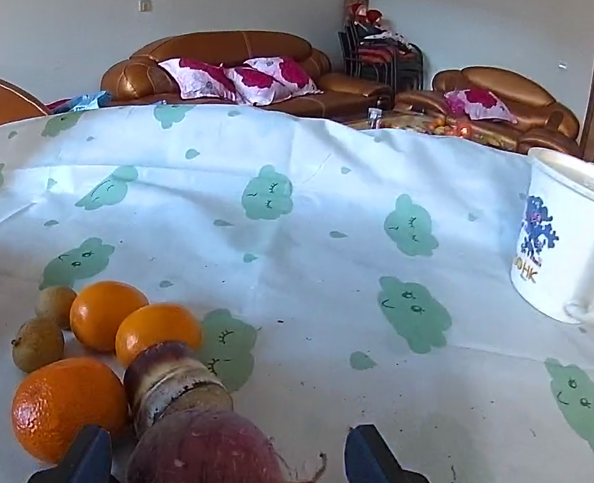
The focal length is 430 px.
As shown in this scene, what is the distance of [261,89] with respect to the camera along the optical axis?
2.591 meters

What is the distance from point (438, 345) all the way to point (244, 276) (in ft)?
0.398

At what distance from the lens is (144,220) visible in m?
0.315

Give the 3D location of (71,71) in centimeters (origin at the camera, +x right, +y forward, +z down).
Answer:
(-134.8, 226.8, -114.6)

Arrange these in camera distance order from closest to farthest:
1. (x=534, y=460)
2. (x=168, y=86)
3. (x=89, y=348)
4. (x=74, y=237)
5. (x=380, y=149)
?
(x=534, y=460), (x=89, y=348), (x=74, y=237), (x=380, y=149), (x=168, y=86)

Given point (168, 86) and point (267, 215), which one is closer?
point (267, 215)

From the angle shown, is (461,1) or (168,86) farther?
(461,1)

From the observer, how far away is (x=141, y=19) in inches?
98.95

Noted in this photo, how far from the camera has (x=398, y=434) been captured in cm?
16.4

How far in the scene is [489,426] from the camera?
17.1 cm

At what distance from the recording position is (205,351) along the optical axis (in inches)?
7.83

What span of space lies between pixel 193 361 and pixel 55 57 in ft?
8.953

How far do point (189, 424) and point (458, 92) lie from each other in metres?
3.616

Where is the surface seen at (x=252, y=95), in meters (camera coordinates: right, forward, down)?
(-0.247, 2.531, -0.914)

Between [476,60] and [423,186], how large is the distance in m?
4.048

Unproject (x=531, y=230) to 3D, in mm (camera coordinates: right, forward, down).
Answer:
(160, 258, -14)

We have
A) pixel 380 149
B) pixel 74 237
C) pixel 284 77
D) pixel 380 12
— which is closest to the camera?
pixel 74 237

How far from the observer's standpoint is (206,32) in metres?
2.781

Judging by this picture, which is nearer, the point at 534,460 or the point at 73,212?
the point at 534,460

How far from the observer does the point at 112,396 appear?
0.133 m

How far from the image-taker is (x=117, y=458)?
13.7 cm

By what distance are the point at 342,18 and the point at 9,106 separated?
3862 millimetres

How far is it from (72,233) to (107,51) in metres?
2.679
